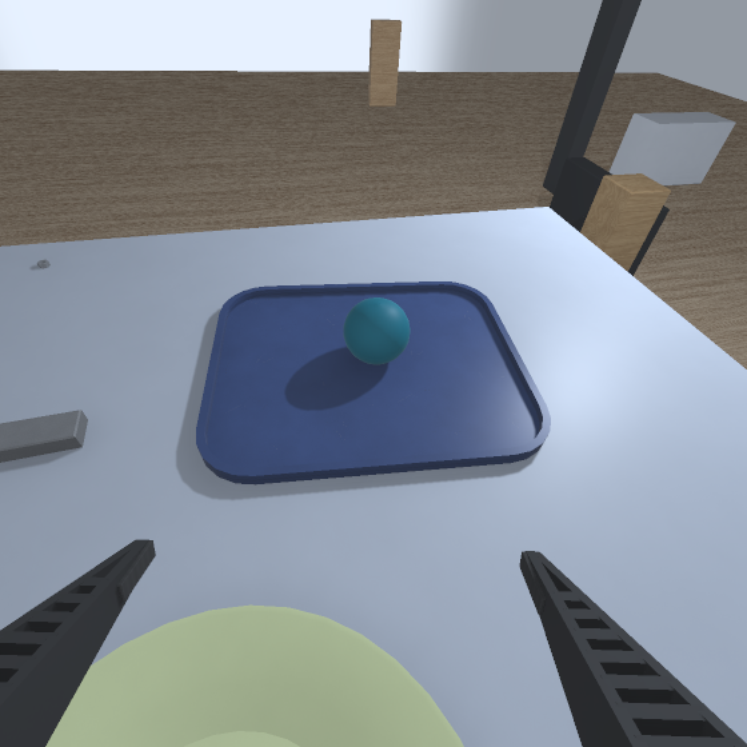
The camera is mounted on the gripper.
tool tip to the ball at pixel (376, 331) along axis: 23.3 cm
the ball at pixel (376, 331) in-plane TCP correction: Right by 0.9 cm, up by 0.4 cm
TCP correction for pixel (178, 710): Left by 8.1 cm, down by 12.6 cm
fingers to the tray at pixel (356, 410) forward along the approach axis: 21.4 cm
left or right from the jaws to pixel (552, 378): Right
the block at pixel (42, 435) forward distance from tips along the gripper's axis: 16.4 cm
fingertips to pixel (494, 631): 16.7 cm
sideways alignment to the block at pixel (42, 435): Left by 22.1 cm
